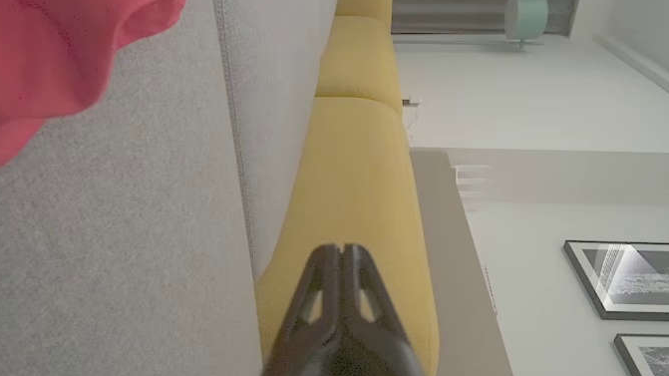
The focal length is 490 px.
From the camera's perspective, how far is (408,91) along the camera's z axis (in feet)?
8.865

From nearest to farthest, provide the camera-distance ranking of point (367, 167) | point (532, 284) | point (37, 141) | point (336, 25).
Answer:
point (37, 141)
point (367, 167)
point (532, 284)
point (336, 25)

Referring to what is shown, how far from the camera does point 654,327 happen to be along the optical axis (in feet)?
5.211

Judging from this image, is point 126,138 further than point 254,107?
No

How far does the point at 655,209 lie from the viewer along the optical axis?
7.266 ft

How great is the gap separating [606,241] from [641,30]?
1952 millimetres

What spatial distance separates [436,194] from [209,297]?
1528 millimetres

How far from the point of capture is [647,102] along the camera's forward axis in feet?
8.576

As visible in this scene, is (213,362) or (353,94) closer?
(213,362)

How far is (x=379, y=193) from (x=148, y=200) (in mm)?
976

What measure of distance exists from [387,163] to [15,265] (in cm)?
123.9

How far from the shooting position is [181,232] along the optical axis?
13.00 inches

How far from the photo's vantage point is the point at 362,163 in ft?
4.474

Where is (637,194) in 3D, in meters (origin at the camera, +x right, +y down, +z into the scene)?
(1.395, 0.032, 2.219)

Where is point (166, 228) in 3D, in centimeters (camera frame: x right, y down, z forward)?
(-10.5, 2.6, 30.4)

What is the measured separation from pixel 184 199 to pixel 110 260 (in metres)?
0.096

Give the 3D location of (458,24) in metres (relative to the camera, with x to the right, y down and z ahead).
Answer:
(0.923, -1.219, 3.706)

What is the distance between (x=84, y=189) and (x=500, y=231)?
2.030 m

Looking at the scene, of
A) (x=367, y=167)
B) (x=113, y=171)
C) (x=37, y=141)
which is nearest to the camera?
(x=37, y=141)

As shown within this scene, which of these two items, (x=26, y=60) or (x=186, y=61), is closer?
(x=26, y=60)

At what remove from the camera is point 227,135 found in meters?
0.482

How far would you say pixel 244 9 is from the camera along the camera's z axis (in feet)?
2.135

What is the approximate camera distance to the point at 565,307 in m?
1.693
